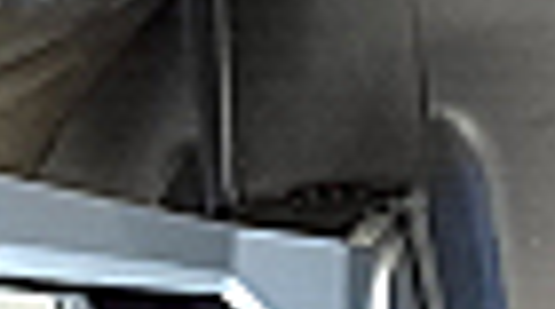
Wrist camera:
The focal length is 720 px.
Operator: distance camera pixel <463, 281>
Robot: I'd estimate 39.6 cm.
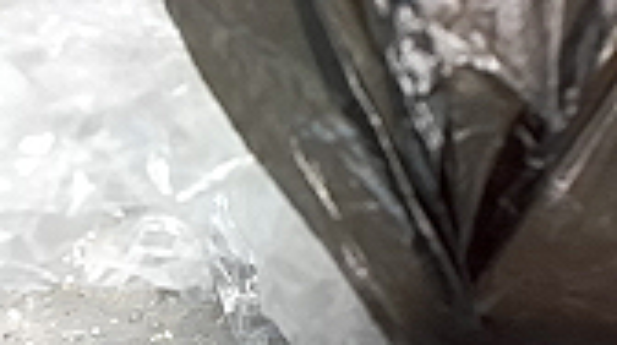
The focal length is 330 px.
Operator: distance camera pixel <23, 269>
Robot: I'd estimate 14.1 cm.
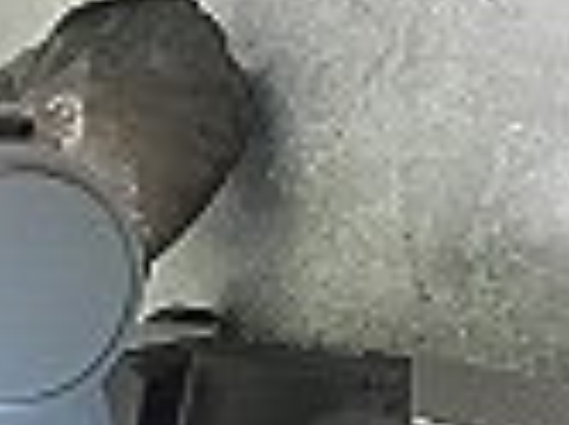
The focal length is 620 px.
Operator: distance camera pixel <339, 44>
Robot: I'd estimate 75.2 cm.
